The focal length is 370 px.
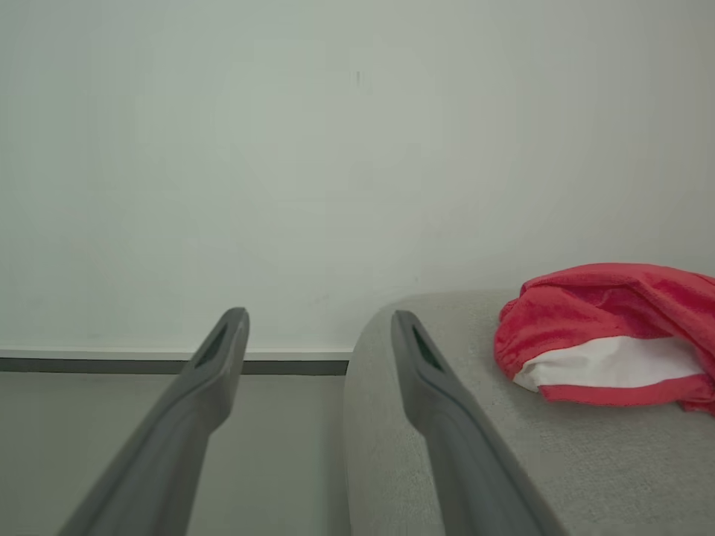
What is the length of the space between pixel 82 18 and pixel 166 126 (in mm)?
182

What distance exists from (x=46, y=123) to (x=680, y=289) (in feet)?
2.718

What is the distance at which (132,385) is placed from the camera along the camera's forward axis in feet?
2.393

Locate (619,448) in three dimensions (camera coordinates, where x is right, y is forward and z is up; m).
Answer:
(0.177, 0.245, -0.122)

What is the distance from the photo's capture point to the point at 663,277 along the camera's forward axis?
26.9 centimetres

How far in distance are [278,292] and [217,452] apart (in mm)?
315

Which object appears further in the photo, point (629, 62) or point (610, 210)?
point (610, 210)

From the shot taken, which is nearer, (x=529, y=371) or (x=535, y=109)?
(x=529, y=371)

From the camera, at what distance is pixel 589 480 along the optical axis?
227 mm

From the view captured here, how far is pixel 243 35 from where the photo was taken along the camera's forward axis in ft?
1.782

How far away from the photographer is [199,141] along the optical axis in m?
0.592

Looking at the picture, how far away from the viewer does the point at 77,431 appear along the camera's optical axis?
60.8 centimetres

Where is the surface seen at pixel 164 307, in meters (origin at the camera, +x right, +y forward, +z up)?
(-0.394, 0.705, -0.079)

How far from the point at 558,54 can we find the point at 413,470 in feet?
2.084

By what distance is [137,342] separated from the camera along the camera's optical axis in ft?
2.397

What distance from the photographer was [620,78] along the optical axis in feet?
2.015

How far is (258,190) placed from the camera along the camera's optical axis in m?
0.634

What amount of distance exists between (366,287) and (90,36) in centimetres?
60.6

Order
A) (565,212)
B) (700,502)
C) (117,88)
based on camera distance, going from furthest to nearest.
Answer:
(565,212)
(117,88)
(700,502)

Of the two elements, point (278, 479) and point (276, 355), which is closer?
point (278, 479)

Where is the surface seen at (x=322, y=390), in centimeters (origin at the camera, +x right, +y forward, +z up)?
(-7.6, 76.6, -26.6)

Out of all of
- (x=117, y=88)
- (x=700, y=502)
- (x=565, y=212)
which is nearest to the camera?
(x=700, y=502)

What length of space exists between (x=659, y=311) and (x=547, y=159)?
0.458 meters
